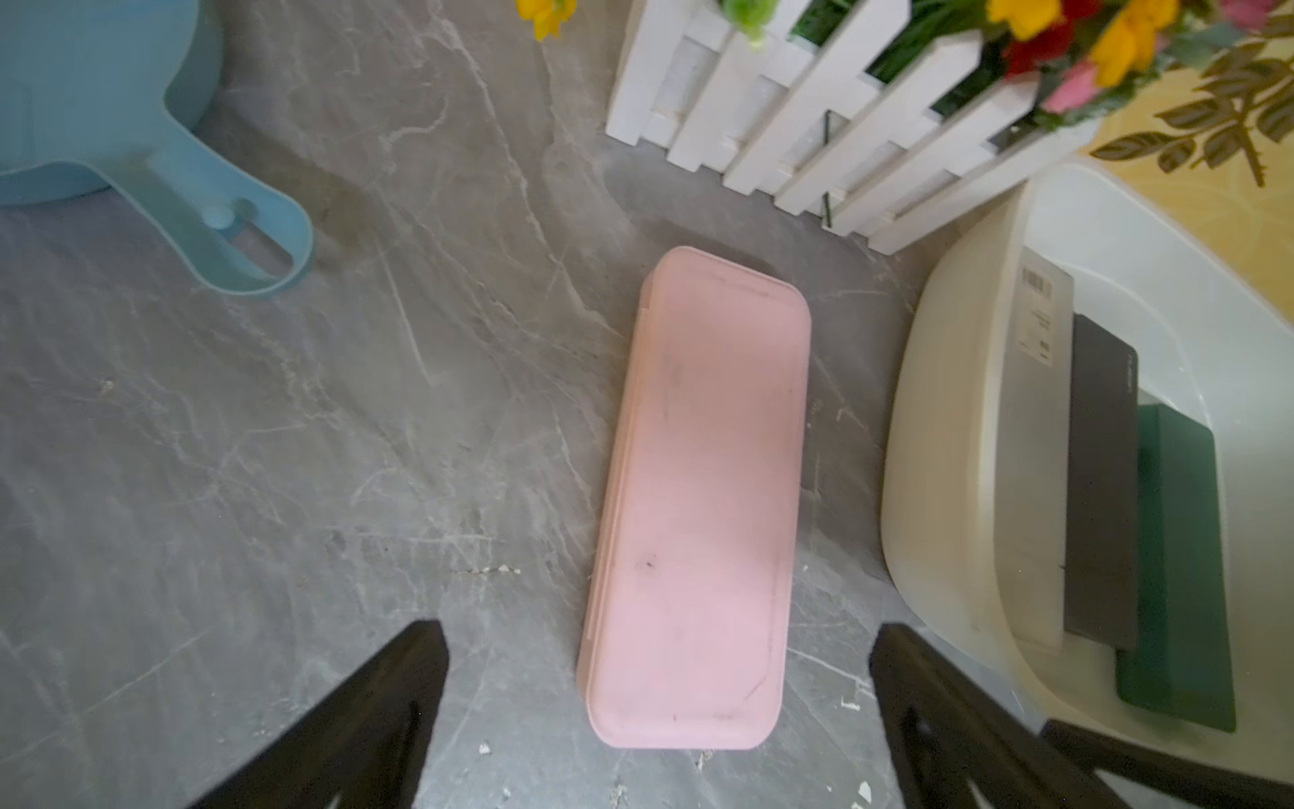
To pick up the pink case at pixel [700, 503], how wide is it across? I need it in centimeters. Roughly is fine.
9 centimeters

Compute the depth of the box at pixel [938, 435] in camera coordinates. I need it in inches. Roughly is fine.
9 inches

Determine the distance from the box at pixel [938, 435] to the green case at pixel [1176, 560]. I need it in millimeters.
231 millimeters

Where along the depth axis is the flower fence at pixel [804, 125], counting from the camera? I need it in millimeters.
220 millimeters

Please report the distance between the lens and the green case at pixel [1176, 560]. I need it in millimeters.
299 millimeters

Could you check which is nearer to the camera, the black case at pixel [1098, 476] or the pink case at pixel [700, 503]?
The pink case

